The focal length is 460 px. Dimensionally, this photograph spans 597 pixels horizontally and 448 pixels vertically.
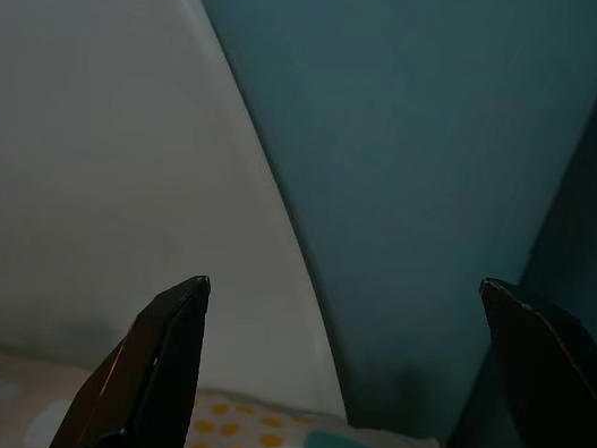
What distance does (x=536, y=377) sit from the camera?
84 millimetres

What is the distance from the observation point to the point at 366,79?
1.172ft

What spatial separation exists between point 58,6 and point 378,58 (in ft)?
0.750

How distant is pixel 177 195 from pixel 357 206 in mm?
168

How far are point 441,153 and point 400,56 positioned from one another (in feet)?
0.299

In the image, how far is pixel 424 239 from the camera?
44.7 cm

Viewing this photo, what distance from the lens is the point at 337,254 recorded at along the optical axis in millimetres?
477

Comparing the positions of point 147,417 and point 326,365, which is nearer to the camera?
point 147,417

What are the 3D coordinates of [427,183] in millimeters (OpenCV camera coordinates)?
(115, -36, 406)

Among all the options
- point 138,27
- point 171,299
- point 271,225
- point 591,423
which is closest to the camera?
point 591,423

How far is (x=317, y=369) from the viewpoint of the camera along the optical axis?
39.9 centimetres

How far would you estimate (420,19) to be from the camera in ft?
1.060

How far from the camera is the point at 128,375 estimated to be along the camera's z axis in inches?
2.92

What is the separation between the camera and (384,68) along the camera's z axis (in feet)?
1.146

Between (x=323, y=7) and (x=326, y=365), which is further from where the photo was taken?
(x=326, y=365)

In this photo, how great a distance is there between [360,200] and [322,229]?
5.4 centimetres

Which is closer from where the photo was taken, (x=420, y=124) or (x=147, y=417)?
(x=147, y=417)

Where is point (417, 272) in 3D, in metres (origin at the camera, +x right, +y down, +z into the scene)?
(0.124, 0.051, 0.474)

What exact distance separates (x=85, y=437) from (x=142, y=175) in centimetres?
31.5

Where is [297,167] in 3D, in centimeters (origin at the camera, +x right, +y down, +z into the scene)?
(-0.1, -5.1, 41.8)

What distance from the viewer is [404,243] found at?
453mm

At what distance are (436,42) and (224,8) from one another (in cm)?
15.7

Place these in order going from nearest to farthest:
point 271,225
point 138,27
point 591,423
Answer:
point 591,423
point 138,27
point 271,225
